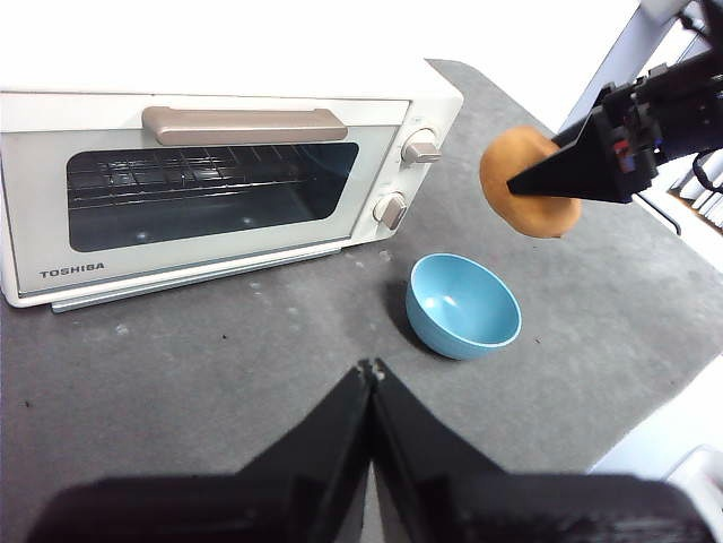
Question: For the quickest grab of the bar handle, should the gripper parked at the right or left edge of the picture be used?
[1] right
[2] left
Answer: [2]

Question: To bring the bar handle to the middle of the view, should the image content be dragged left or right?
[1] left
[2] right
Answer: [2]

